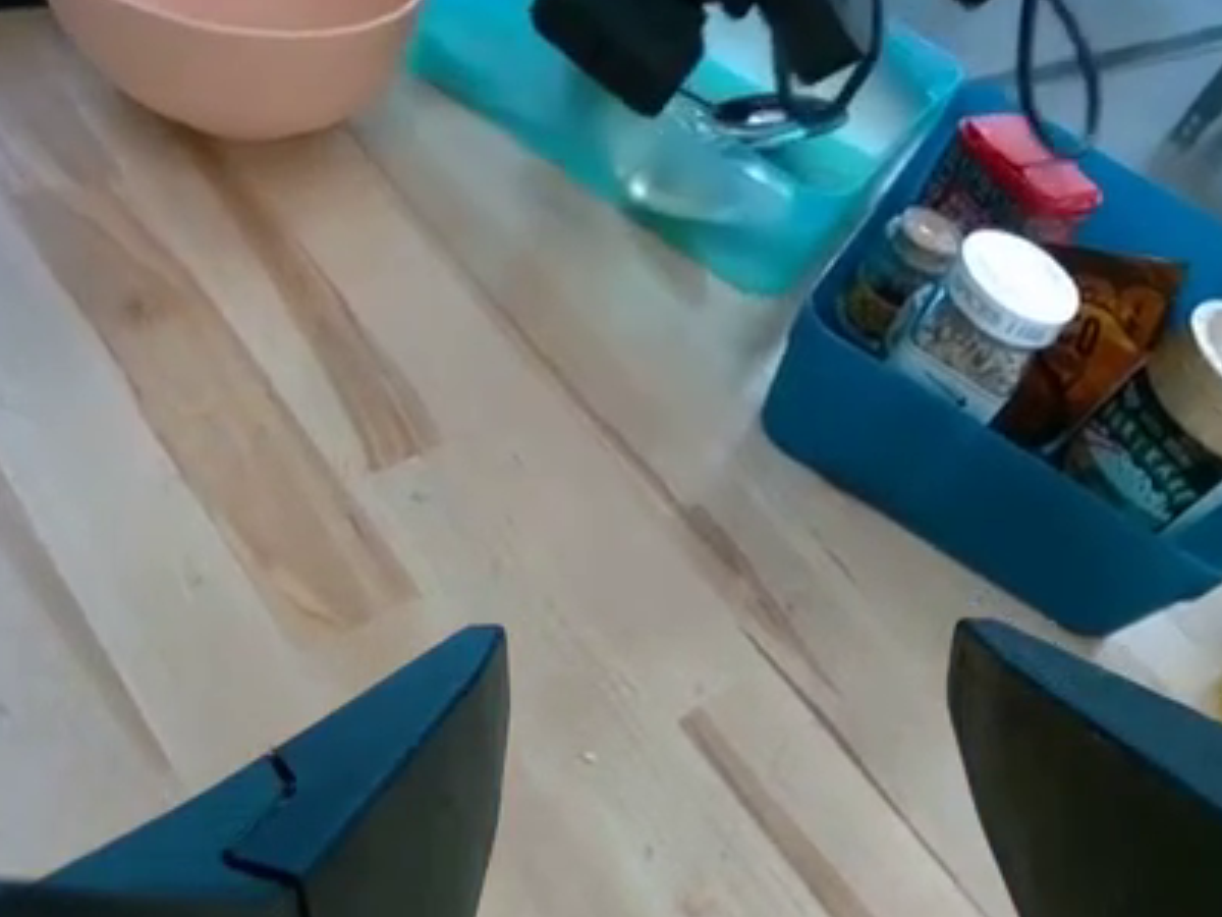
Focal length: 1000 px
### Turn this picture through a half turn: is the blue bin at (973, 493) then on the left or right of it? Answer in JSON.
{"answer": "left"}

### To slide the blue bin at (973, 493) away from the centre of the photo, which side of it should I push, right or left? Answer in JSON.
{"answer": "left"}

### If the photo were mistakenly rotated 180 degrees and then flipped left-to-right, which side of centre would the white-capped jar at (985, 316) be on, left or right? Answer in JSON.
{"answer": "right"}

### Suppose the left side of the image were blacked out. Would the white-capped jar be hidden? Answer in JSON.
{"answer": "no"}

